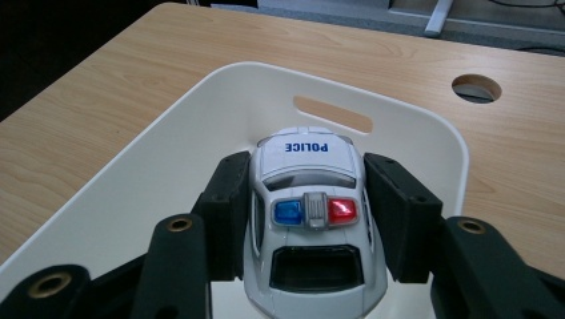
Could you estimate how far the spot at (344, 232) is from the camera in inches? 3.0
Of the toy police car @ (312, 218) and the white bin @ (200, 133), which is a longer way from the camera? white bin
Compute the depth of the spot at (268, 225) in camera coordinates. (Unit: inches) 3.0
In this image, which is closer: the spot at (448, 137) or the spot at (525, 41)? spot at (448, 137)
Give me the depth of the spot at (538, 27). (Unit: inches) 52.5
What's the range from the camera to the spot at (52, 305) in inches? 1.8
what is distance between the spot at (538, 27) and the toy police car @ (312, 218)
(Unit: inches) 72.4
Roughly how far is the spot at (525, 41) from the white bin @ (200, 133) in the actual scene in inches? 67.7
